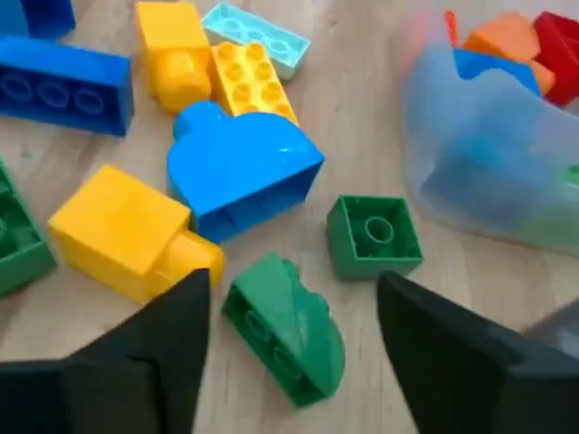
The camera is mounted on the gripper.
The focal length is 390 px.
**If the arm slides the yellow brick near (x=124, y=235) to the right in the image, does that move it away from or toward the blue brick near (x=239, y=163)?
A: toward B: away from**
A

**If the small green square brick near (x=375, y=232) is tapped gently on its left side as the camera sees it, so it shifts a bit, are the rounded green brick near (x=287, y=326) and the small green square brick near (x=375, y=232) closer together or further apart afterwards?
A: further apart B: closer together**
A

**If a scanner swept across the photo starting from its right edge, which would it reach first, the yellow brick near (x=124, y=235) or the blue brick near (x=239, y=163)?
A: the blue brick B: the yellow brick**
A

**Looking from the camera, where would a wedge on the rounded green brick near (x=287, y=326) stop it from drifting sideways into the small green square brick near (x=375, y=232), left or right?
A: right B: left**
A

